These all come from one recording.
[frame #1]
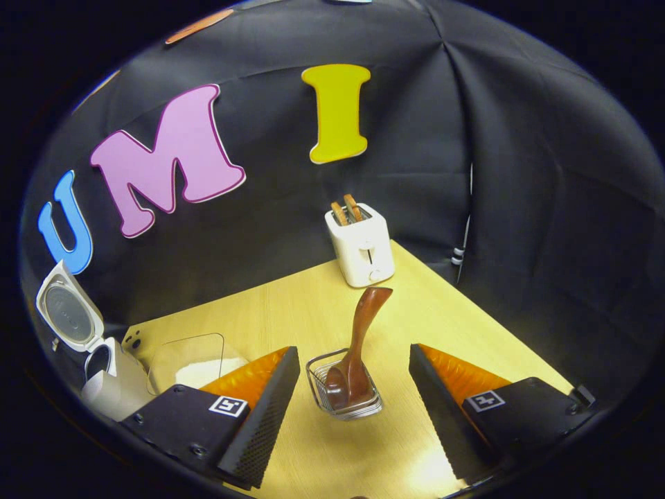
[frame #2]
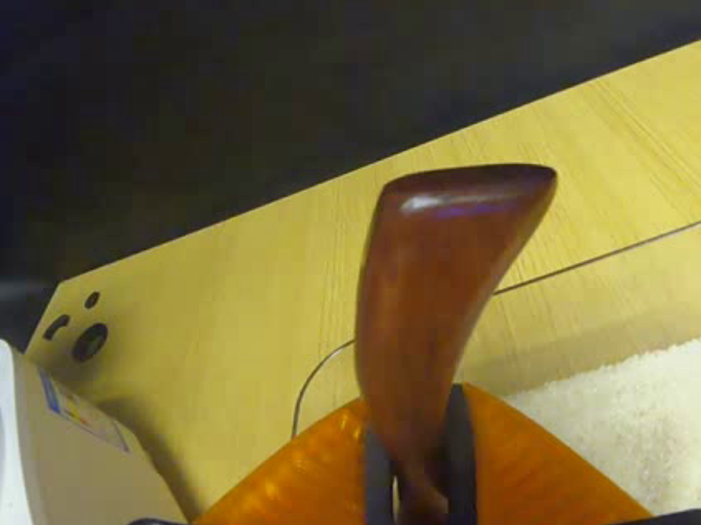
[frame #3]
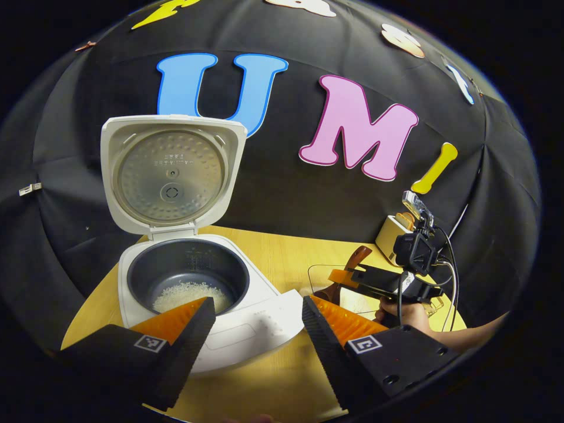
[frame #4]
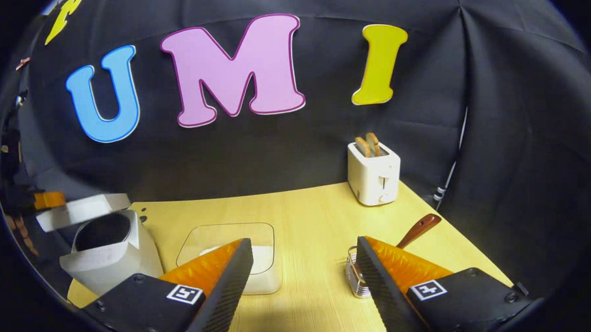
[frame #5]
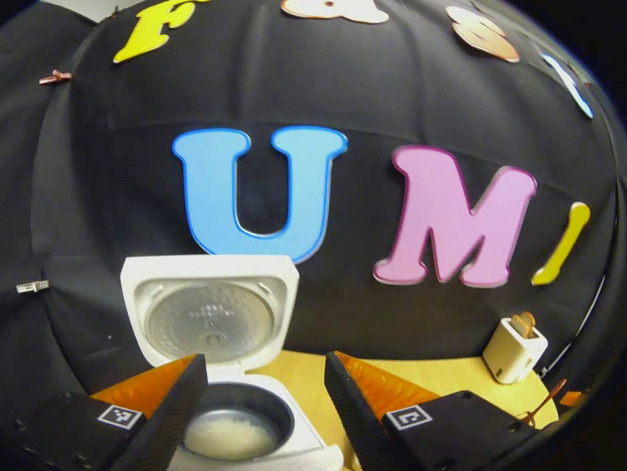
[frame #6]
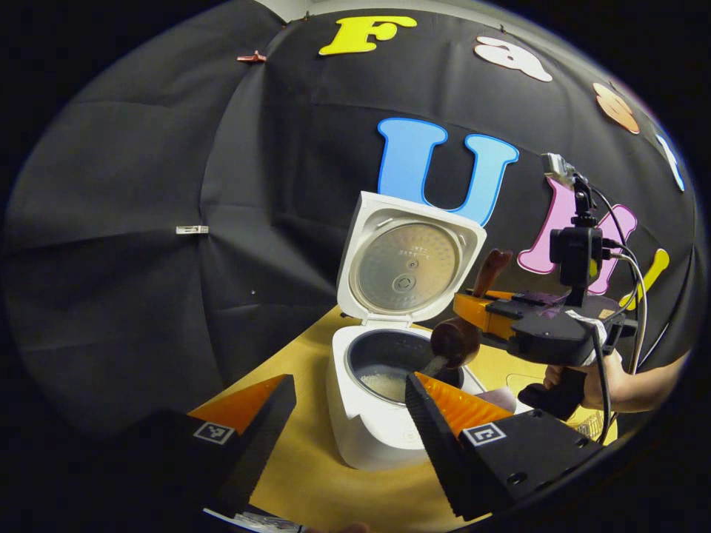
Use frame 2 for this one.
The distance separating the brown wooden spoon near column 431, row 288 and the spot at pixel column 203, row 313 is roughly 398mm.
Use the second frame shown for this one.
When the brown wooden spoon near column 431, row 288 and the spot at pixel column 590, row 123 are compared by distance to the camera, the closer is the brown wooden spoon near column 431, row 288.
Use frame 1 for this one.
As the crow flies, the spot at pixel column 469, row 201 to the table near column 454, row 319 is 411mm.
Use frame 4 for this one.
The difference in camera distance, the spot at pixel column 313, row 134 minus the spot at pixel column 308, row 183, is -115mm.
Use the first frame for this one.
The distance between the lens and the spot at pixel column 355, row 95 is 401mm.
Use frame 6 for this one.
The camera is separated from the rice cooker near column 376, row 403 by 243mm.
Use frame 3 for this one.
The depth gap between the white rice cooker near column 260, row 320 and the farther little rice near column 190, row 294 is 141mm.
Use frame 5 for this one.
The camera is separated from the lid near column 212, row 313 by 315mm.
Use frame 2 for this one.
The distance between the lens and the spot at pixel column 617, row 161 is 360mm.
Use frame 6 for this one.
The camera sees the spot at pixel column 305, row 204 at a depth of 626mm.
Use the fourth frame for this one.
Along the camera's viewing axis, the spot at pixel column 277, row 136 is 605mm out.
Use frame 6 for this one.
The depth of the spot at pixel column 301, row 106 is 495mm.
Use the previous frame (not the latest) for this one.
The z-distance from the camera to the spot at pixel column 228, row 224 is 480mm.
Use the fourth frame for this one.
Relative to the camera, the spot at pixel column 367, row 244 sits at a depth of 131mm.
